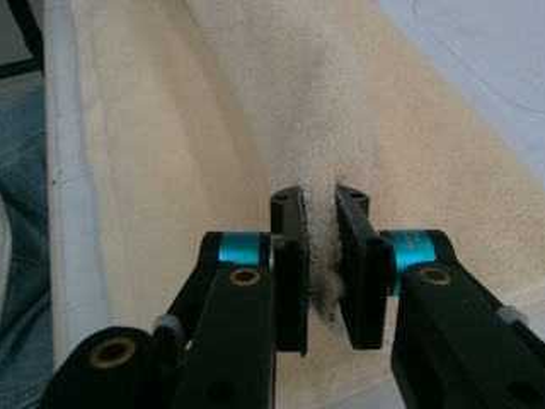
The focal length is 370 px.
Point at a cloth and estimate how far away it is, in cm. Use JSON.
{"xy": [254, 97], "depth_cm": 18.6}
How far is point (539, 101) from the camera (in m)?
0.229
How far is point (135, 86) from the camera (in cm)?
25.3
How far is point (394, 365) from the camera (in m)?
0.077
